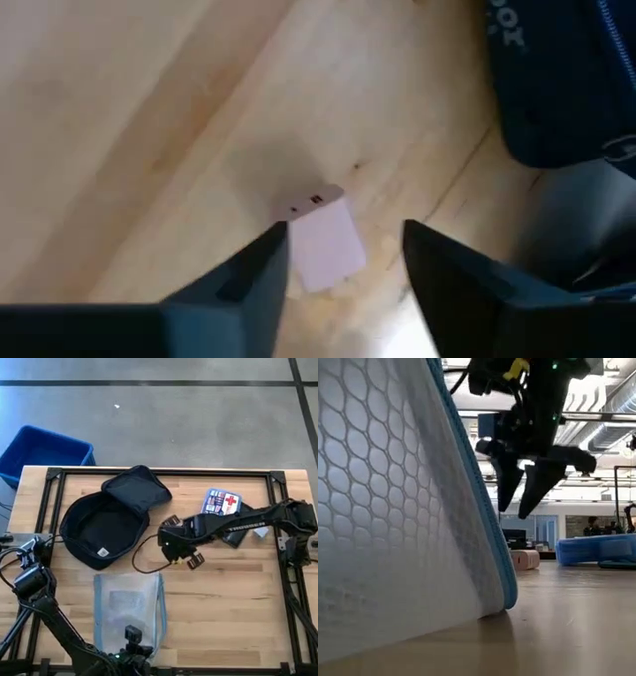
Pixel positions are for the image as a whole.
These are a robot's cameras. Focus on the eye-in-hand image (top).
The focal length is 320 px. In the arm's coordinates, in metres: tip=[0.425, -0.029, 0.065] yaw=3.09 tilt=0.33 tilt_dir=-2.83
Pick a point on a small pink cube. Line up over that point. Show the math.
Small pink cube: at (323, 239)
Where the gripper would land: (295, 181)
Offset right in the image: about 0.007 m
Offset up in the image: about -0.024 m
Image right, in the arm's axes = (cos(yaw), sin(yaw)) = (cos(3.09), sin(3.09)) = (-0.999, 0.052)
Image up, in the arm's axes = (-sin(yaw), cos(yaw)) = (-0.052, -0.999)
Move = offset right * image right + offset up * image up = 0.007 * (-0.999, 0.052) + (-0.024) * (-0.052, -0.999) = (-0.006, 0.024) m
Target = tip + move = (0.425, -0.029) + (-0.006, 0.024) = (0.419, -0.005) m
Distance to move = sqrt((-0.006)^2 + 0.024^2) = 0.025 m
Lined up before the move (within 0.02 m)? 0.025 >= 0.02, so no
